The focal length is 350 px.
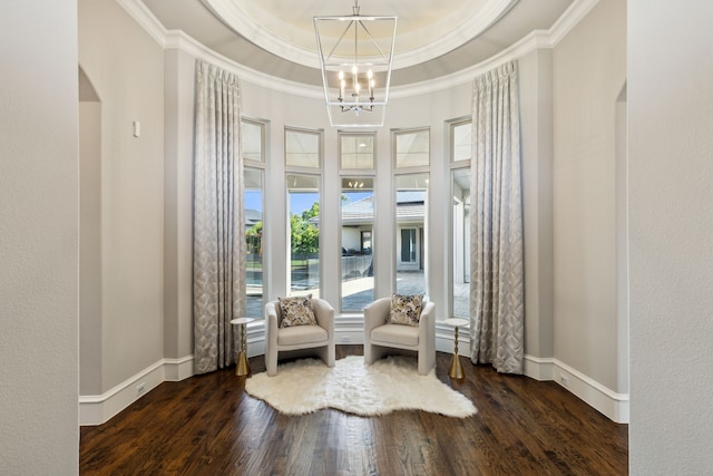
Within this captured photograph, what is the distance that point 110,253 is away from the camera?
2.99m

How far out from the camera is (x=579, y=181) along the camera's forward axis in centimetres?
336

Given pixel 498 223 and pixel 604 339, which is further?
pixel 498 223

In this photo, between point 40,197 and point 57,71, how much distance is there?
384 mm

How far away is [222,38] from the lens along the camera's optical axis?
3.81m

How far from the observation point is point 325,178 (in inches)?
204

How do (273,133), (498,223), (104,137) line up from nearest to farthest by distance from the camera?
(104,137), (498,223), (273,133)

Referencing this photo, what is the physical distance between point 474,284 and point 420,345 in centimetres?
104

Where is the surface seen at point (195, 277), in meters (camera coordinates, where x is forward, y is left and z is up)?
(3.88, 1.77, -0.43)

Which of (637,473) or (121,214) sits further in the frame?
(121,214)

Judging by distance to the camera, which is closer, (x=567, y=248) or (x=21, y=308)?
(x=21, y=308)

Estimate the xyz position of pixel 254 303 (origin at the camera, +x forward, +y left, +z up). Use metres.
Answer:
(4.78, 1.39, -0.89)

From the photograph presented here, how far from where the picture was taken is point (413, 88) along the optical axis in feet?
16.5

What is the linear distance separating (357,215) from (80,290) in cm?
340

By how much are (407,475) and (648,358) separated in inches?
68.2

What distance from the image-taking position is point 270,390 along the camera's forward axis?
11.4 ft

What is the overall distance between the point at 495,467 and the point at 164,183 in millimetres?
3899

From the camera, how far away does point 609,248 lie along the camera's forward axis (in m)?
2.97

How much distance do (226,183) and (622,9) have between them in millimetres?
4034

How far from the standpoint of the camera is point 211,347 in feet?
12.9

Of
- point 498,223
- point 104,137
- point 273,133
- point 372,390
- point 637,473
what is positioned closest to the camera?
point 637,473

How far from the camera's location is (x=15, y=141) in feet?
2.96

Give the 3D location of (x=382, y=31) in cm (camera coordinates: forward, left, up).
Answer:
(458, -34, 268)
